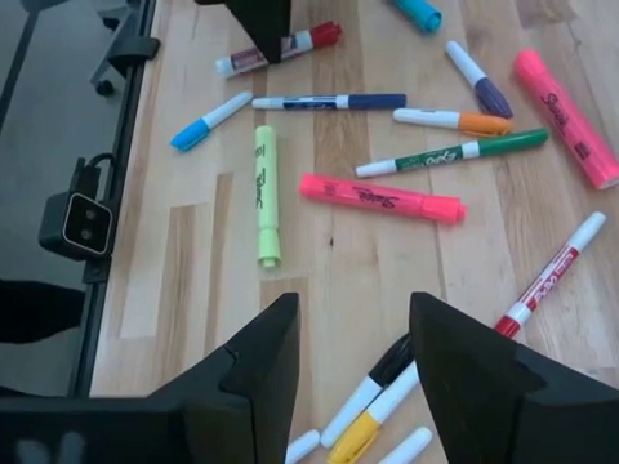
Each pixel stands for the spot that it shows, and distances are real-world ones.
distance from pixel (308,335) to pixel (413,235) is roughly 4.1 inches
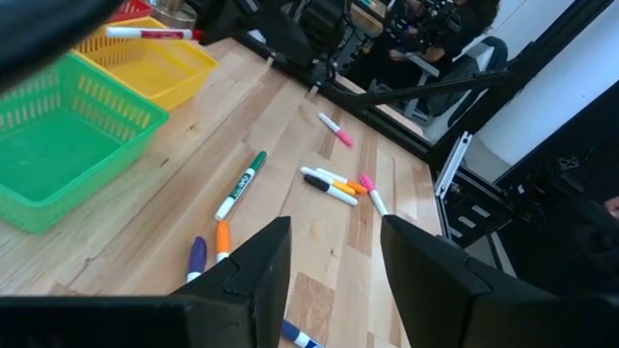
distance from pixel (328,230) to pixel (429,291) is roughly 13.6 inches
